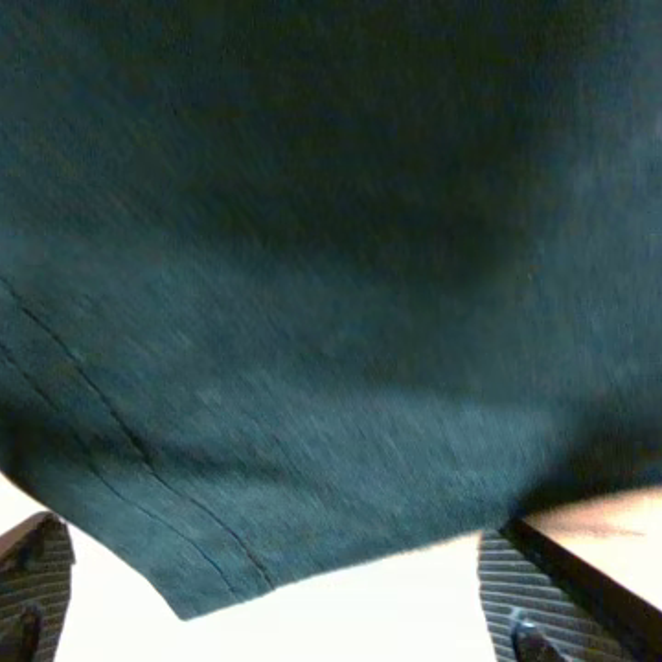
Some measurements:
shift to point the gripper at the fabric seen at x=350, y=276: 1.0 cm to the right, 4.6 cm up.
